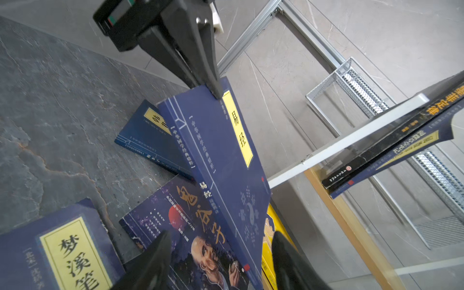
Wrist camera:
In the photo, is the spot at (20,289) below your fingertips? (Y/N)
Y.
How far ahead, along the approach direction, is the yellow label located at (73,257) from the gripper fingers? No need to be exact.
3 centimetres.
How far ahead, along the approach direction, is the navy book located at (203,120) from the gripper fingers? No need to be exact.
7 centimetres.
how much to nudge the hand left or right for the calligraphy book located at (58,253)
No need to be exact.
Left by 15 centimetres.
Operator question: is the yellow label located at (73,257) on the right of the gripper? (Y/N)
N.
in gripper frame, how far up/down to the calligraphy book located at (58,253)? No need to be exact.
Down by 6 centimetres.
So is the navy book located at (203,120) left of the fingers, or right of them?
Left.
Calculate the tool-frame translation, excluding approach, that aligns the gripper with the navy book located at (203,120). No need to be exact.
Left by 2 centimetres and up by 4 centimetres.
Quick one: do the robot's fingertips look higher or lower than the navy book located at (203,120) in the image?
Lower.
